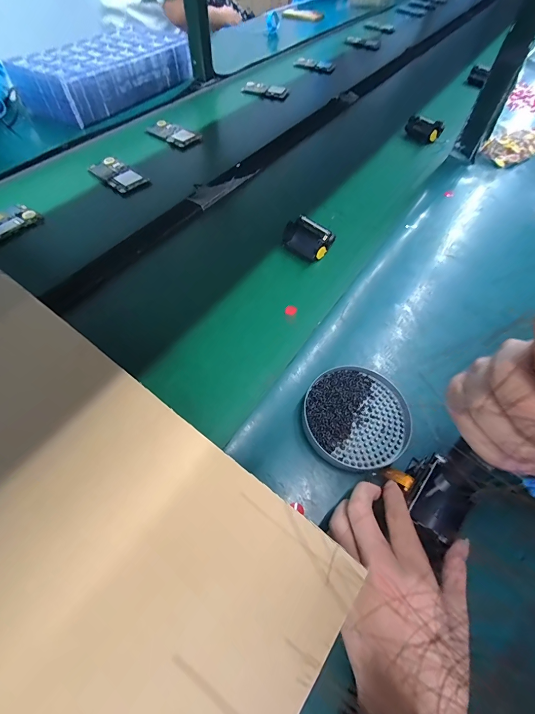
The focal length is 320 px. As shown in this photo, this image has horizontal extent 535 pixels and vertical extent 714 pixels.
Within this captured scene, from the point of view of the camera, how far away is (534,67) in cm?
102.6

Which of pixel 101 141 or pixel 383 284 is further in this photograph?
pixel 101 141

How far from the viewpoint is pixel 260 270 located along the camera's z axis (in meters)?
0.496

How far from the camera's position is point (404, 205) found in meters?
0.571

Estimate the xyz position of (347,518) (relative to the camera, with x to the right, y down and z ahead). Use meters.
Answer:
(0.067, 0.136, 0.266)

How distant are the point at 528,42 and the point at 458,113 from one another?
544mm

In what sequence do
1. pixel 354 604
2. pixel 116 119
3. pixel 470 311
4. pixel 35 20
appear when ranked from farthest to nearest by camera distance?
1. pixel 35 20
2. pixel 116 119
3. pixel 470 311
4. pixel 354 604

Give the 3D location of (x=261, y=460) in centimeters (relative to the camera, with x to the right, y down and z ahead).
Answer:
(-0.6, 10.6, 32.2)

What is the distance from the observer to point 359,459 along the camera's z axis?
32.4 centimetres

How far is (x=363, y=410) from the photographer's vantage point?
0.351 metres

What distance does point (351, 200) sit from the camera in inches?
21.90

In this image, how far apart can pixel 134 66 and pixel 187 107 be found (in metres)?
0.153

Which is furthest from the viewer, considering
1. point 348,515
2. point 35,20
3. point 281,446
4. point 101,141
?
point 35,20

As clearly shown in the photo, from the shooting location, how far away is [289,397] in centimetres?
36.0

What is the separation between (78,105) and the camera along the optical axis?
26.44 inches

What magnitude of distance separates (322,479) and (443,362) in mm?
224

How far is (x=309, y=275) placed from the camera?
0.483 metres

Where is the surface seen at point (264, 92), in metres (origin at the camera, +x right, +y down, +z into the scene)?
(-0.008, -0.713, 0.849)

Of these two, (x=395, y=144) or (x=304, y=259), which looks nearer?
(x=304, y=259)

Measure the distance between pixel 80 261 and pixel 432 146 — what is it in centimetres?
78.7

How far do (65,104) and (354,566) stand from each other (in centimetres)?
95.1

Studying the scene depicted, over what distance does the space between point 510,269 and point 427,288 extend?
166 millimetres
